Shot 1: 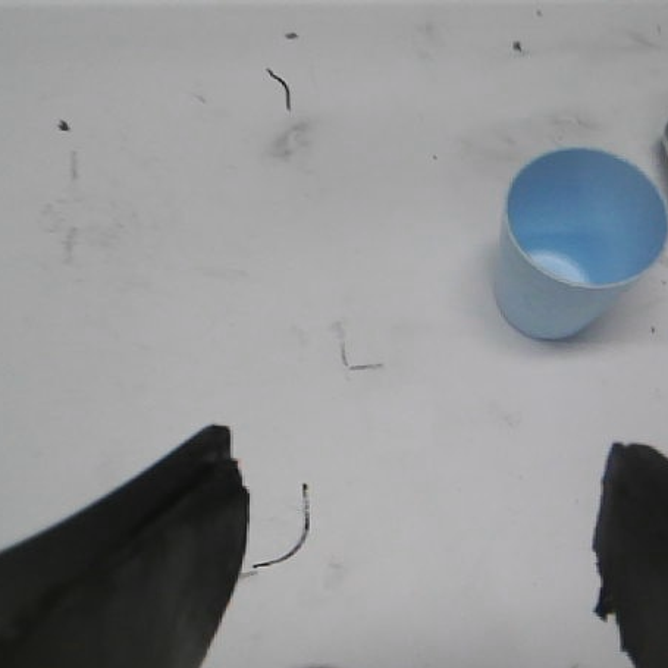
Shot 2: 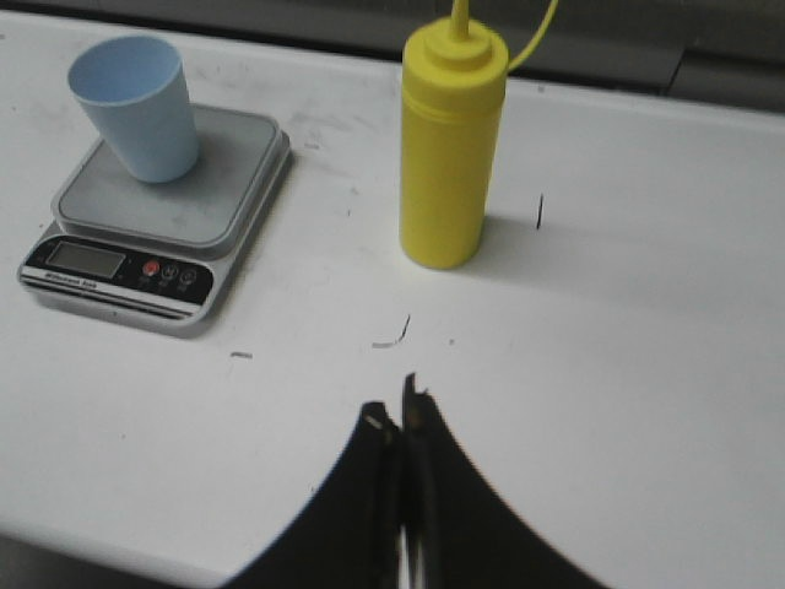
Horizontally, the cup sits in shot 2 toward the left.
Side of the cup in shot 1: right.
